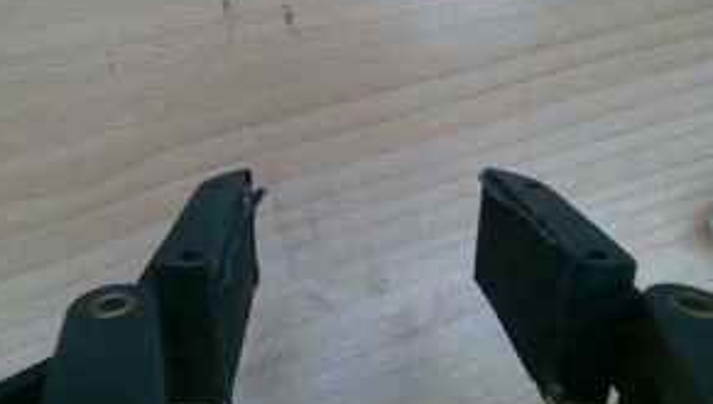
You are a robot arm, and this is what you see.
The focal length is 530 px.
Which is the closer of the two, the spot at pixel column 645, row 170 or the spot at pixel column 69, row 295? spot at pixel column 69, row 295
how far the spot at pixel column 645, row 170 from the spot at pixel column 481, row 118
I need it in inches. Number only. 2.0
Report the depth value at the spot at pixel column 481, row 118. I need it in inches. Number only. 6.8
